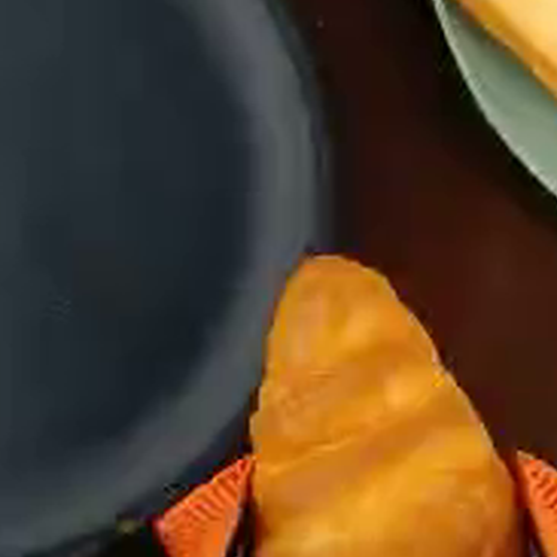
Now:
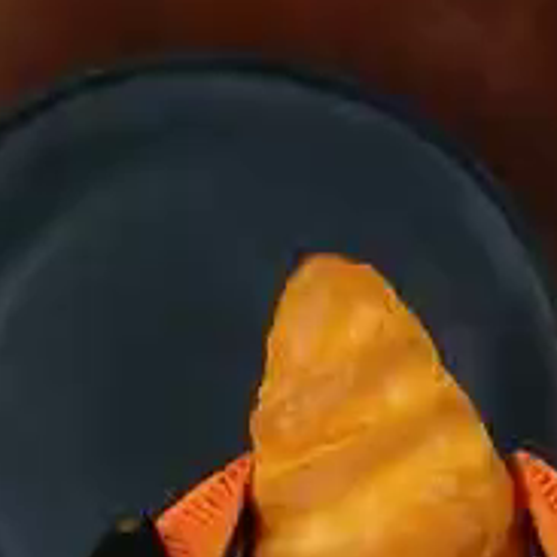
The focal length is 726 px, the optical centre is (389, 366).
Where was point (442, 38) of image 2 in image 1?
out of view
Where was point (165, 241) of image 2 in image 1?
out of view
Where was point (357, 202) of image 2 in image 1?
out of view
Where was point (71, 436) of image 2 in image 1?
out of view
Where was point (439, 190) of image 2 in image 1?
out of view
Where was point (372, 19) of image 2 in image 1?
out of view
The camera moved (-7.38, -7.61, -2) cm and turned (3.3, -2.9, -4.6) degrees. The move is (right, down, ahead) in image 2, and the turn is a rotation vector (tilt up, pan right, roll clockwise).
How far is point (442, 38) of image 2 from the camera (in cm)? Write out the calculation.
Match in image 1: out of view, so can't triangulate
Depth by eye ≈ 27.8 cm
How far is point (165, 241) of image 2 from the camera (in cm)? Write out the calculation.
Match in image 1: out of view, so can't triangulate
Depth by eye ≈ 26.0 cm
